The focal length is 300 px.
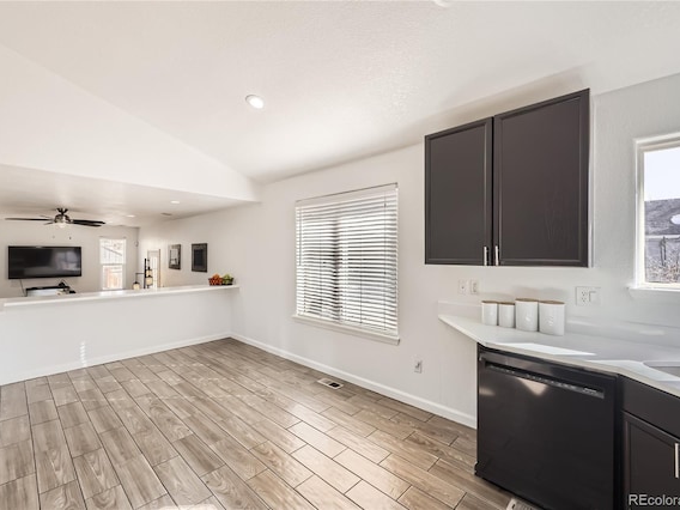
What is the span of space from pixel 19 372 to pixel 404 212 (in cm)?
458

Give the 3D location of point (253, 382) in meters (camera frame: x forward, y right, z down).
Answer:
(3.36, -0.99, 1.43)

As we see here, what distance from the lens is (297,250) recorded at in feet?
13.0

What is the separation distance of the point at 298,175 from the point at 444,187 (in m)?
2.19

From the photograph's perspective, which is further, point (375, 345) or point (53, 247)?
point (53, 247)

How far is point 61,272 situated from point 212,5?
26.8ft

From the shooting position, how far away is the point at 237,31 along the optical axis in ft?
6.51

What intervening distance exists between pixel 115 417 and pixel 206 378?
0.96m

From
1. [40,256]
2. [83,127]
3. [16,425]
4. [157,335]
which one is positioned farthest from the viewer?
[40,256]

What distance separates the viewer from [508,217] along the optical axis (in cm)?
200

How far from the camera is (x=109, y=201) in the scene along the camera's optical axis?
4.37 meters

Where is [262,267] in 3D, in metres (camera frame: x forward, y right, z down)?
(4.51, -1.18, 0.19)

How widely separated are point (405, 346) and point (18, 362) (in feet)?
14.1

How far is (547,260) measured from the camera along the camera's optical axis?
1.86 m

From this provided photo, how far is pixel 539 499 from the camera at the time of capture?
175cm

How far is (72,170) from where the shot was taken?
275 centimetres

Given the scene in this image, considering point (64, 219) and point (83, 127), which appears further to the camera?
point (64, 219)

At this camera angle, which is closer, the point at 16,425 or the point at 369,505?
the point at 369,505

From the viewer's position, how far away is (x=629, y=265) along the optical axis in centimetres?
194

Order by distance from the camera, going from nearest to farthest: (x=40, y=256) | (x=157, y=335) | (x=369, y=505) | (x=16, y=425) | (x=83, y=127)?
(x=369, y=505) → (x=16, y=425) → (x=83, y=127) → (x=157, y=335) → (x=40, y=256)

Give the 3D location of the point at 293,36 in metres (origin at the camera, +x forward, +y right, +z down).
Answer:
(1.96, -0.31, -1.42)

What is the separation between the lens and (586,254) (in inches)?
68.3

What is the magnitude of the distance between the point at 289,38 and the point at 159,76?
1311 mm
